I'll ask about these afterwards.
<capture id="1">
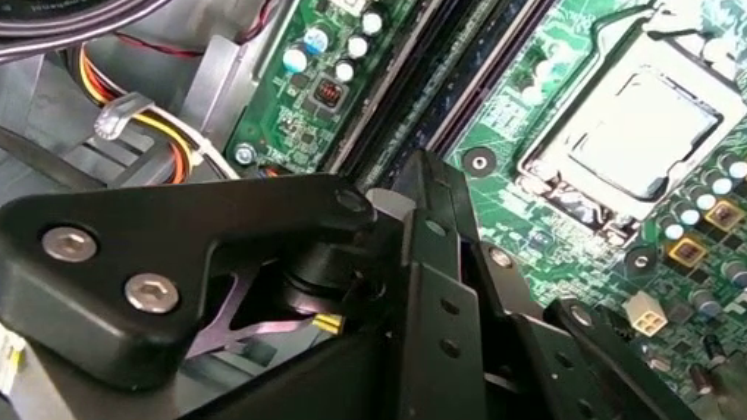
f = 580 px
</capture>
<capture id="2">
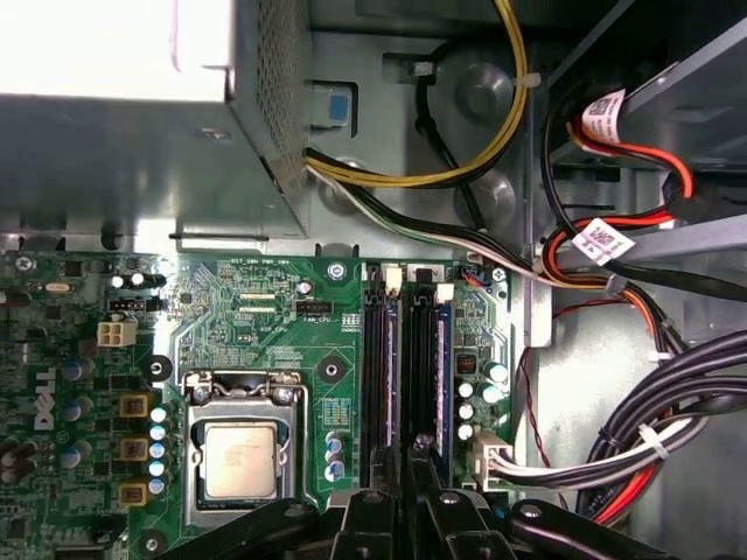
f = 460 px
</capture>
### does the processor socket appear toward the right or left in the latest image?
left

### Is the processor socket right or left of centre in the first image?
right

